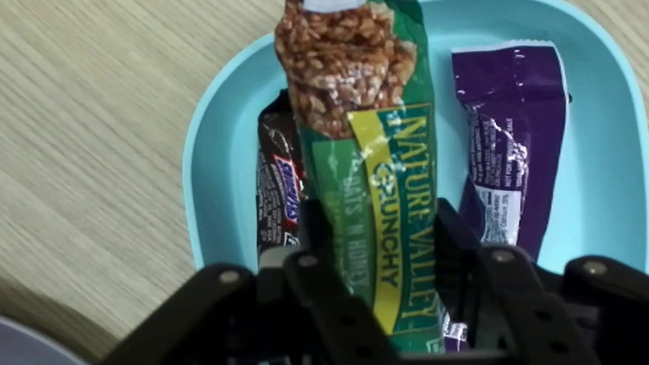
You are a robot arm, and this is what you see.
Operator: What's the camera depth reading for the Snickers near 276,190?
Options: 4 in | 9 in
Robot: 9 in
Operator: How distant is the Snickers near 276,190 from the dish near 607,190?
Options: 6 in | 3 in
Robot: 6 in
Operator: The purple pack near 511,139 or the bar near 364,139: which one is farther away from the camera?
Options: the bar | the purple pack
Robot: the purple pack
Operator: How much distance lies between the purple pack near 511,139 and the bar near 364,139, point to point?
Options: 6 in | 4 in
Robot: 4 in
